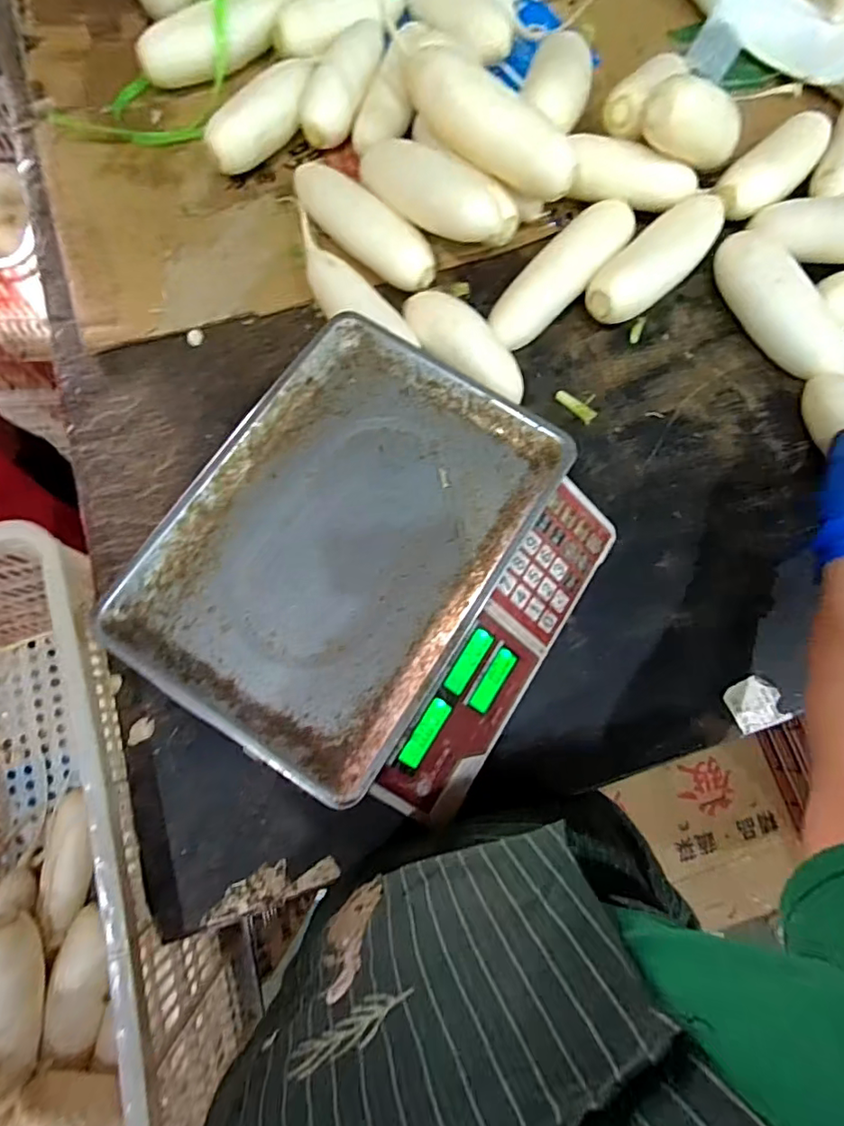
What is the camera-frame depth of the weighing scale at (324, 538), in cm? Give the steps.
Edges: (487, 391), (245, 754)
Real size across the line of sight ≈ 37.9 cm
Size in pixels = √((487 − 245)² + (754 − 391)²) = 436 px
Focal length ≈ 550 px
Depth = focal length × real size / size in pixels = 550 × 37.9 / 436 = 47.8 cm
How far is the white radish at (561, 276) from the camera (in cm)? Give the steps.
Edges: (496, 336), (628, 205)
Real size across the line of sight ≈ 19.9 cm
Size in pixels = √((628 − 496)² + (336 − 205)²) = 186 px
Depth = focal length × real size / size in pixels = 550 × 19.9 / 186 = 58.8 cm
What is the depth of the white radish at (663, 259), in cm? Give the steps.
Edges: (593, 319), (722, 201)
Real size across the line of sight ≈ 18.6 cm
Size in pixels = √((722 − 593)² + (319 − 201)²) = 175 px
Depth = focal length × real size / size in pixels = 550 × 18.6 / 175 = 58.5 cm
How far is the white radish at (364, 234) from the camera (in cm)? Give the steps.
Edges: (294, 171), (432, 282)
Real size across the line of sight ≈ 18.4 cm
Size in pixels = √((432 − 294)² + (282 − 171)²) = 177 px
Depth = focal length × real size / size in pixels = 550 × 18.4 / 177 = 57.2 cm
